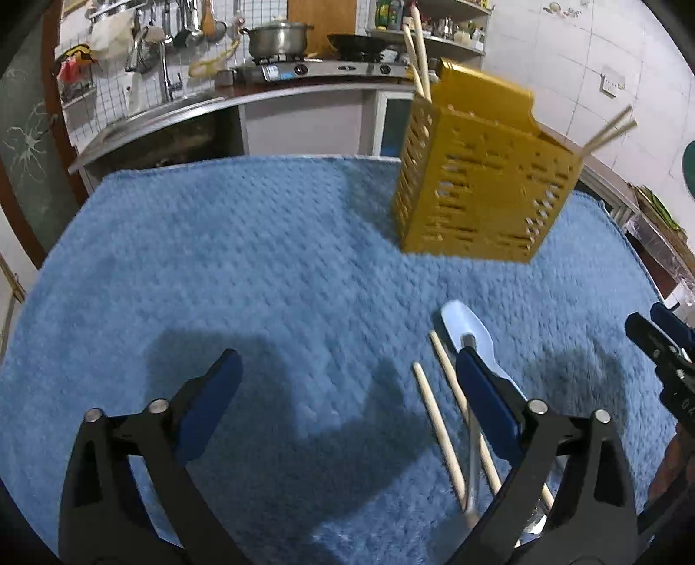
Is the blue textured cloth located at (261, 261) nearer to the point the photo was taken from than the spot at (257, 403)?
no

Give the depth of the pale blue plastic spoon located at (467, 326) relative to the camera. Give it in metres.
0.179 m.

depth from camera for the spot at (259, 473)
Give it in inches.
Its depth is about 4.5 in.

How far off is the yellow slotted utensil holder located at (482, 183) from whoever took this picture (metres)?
Depth: 0.177 m.

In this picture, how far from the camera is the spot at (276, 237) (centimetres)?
23.6 cm from the camera.

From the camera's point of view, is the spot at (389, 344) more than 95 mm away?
yes

